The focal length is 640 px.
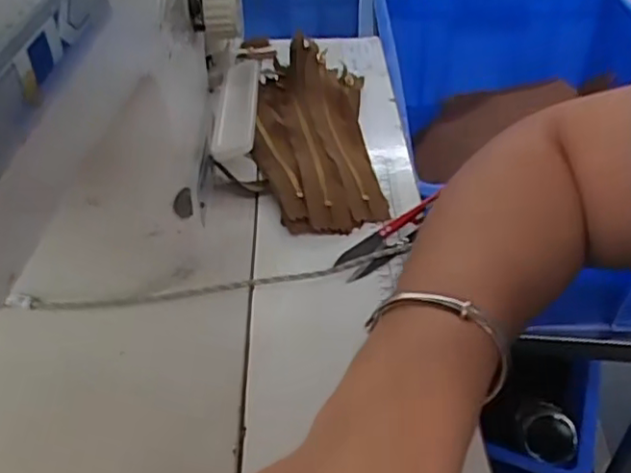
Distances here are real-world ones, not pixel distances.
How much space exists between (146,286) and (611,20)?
86.0cm

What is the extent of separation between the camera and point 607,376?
2.457ft

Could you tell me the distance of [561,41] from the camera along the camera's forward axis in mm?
941

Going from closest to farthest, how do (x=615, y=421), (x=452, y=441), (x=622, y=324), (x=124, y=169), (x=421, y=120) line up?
(x=452, y=441) < (x=124, y=169) < (x=622, y=324) < (x=615, y=421) < (x=421, y=120)

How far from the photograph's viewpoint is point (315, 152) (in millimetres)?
442

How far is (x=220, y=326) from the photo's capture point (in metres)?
0.349

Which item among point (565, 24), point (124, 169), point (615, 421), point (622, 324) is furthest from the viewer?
point (565, 24)

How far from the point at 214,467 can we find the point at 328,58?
0.366m

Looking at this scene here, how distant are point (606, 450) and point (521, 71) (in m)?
0.549

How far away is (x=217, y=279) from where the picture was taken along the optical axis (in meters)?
0.373

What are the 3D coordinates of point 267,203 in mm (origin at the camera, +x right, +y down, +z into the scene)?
(-32, -22, 424)

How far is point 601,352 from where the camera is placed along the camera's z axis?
0.684 metres

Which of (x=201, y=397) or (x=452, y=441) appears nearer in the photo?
(x=452, y=441)

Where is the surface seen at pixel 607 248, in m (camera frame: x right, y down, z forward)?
(0.152, 0.006, 0.332)

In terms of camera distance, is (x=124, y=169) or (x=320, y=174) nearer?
(x=124, y=169)

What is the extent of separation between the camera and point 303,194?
1.372 ft

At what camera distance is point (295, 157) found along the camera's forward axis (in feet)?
1.466

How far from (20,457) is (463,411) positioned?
202 mm

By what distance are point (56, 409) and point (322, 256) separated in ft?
0.557

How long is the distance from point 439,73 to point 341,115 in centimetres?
52.9

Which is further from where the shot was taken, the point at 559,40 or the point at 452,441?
the point at 559,40

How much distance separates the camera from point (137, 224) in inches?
13.31

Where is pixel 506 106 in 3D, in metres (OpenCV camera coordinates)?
(0.264, -0.180, 0.884)
